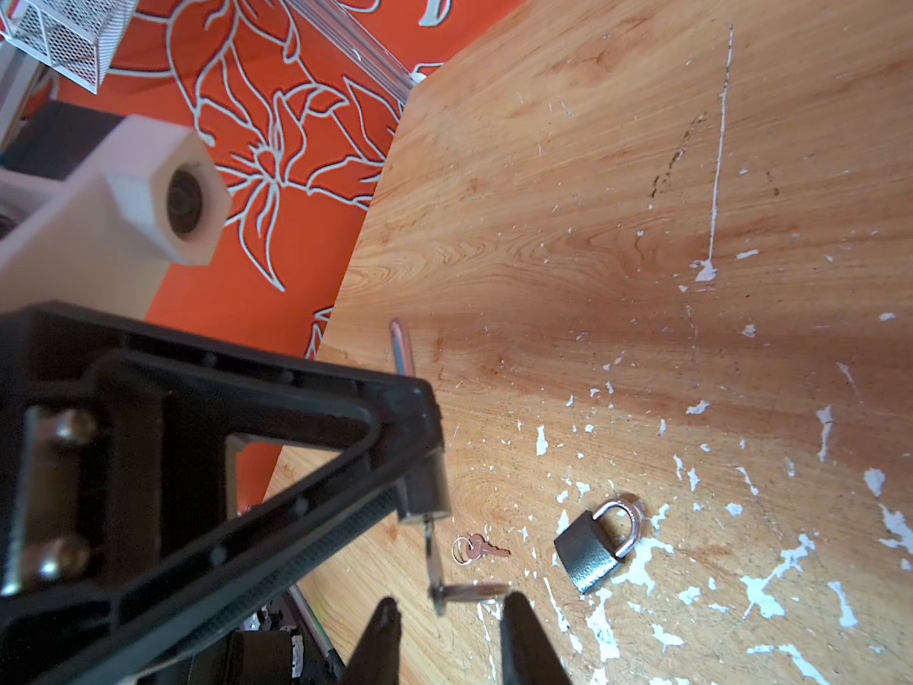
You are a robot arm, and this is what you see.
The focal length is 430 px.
the small padlock depth value: 239 mm
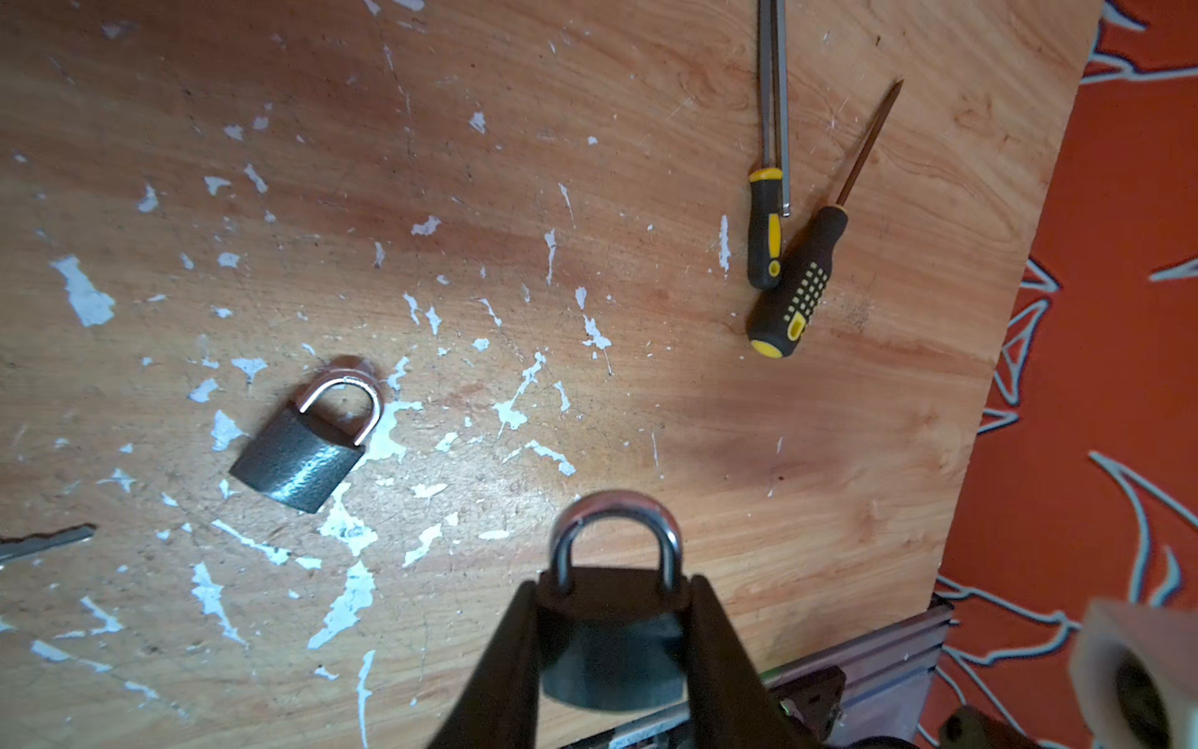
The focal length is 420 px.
the thin screwdriver near [771, 178] depth value: 232 mm
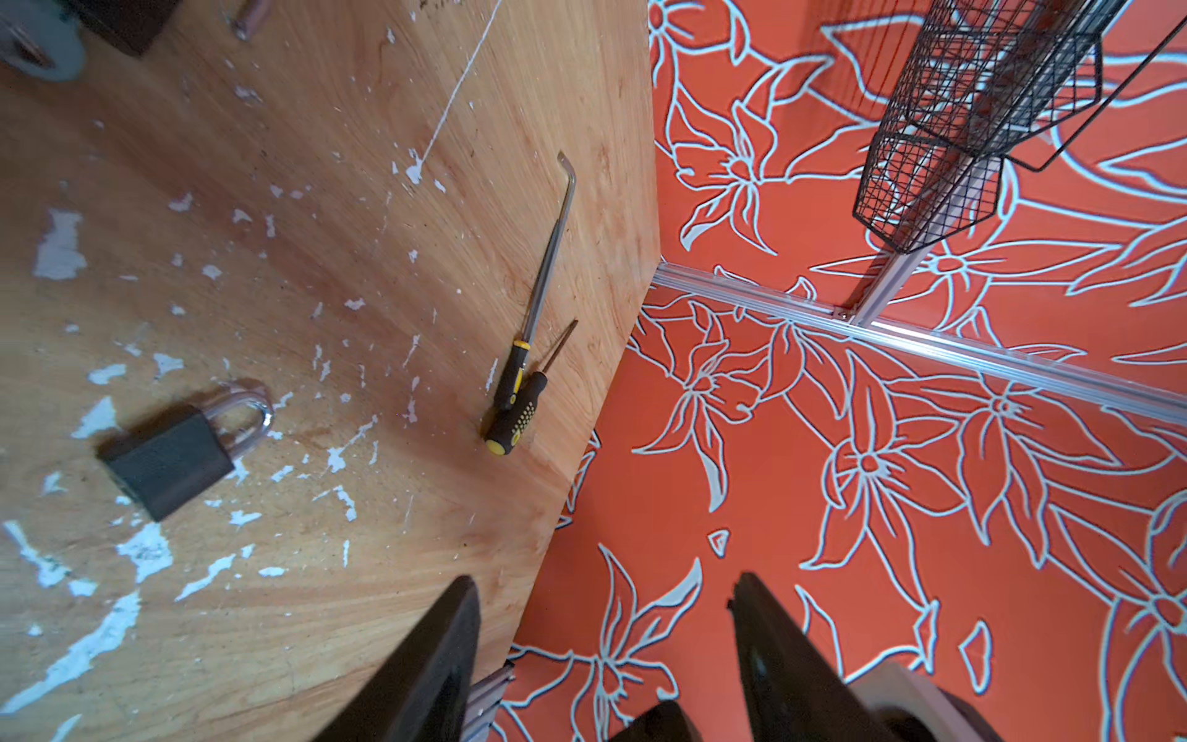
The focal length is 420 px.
the yellow-and-black screwdriver near [509, 426] depth value: 378 mm
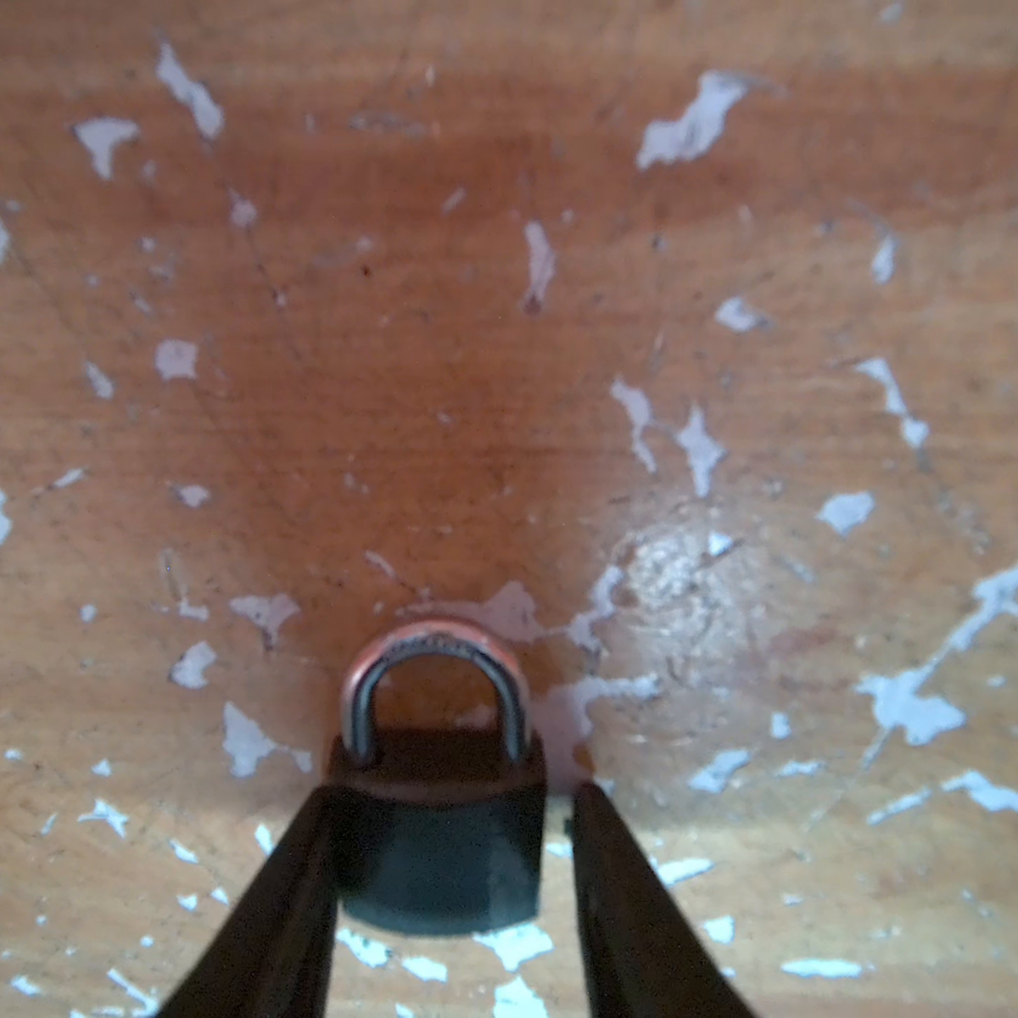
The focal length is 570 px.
the silver shackle depth value: 83 mm
